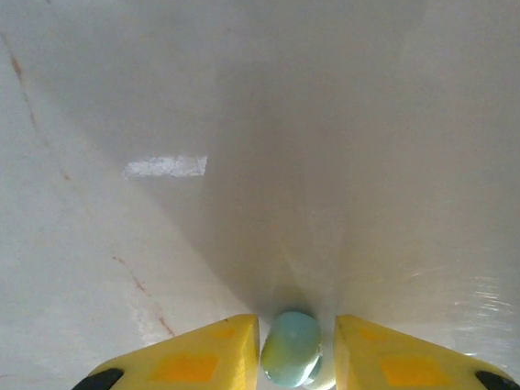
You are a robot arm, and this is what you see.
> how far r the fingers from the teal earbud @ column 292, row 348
Close to 6 mm.
